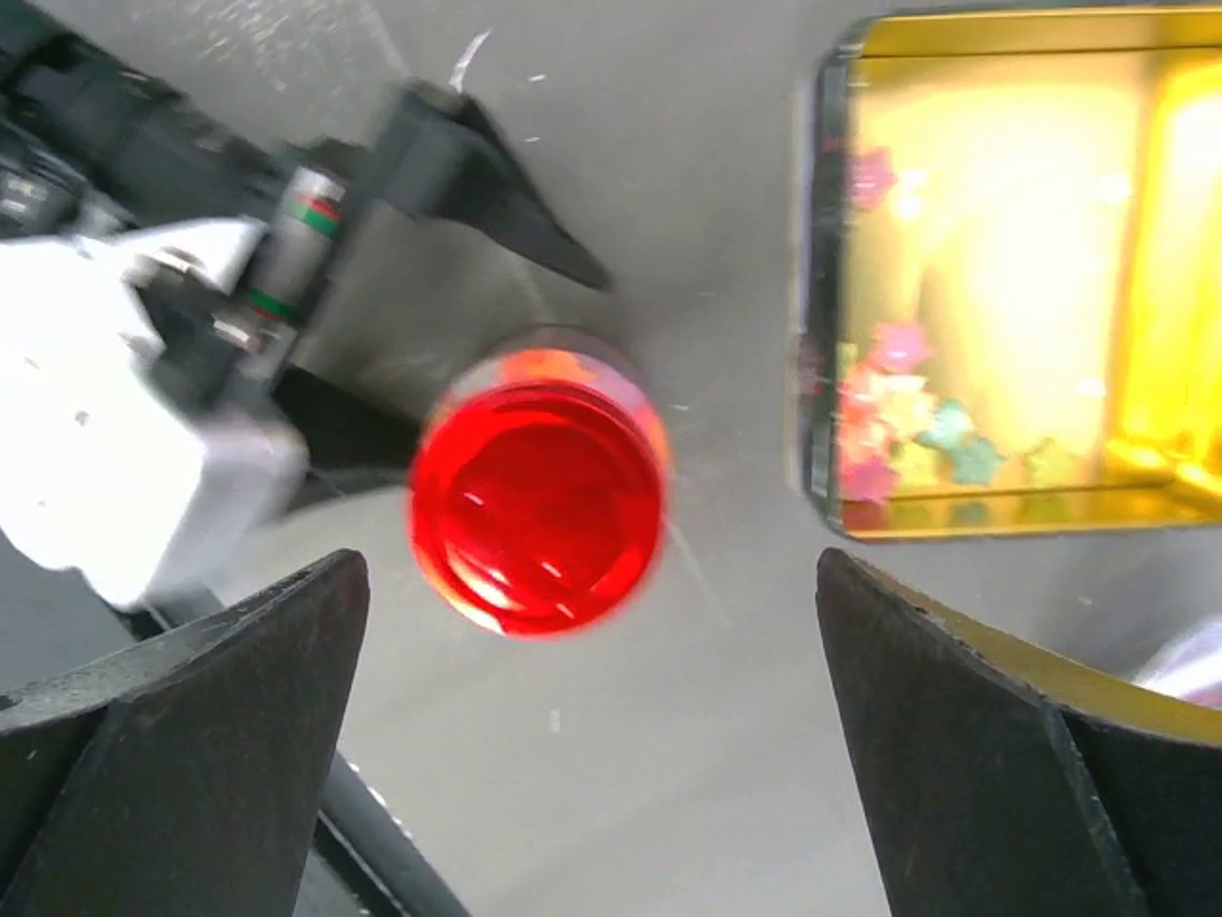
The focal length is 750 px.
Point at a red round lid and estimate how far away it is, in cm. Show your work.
Location: (537, 482)
Edges: (537, 383), (537, 635)
Span in the image = 635 − 383 = 252 px
Physical span ≈ 6.1 cm
Depth = focal length × physical span ÷ span in the image = 750 × 6.1 ÷ 252 = 18.2 cm
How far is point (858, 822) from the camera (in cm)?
35.9
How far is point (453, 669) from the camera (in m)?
0.33
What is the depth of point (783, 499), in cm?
31.6
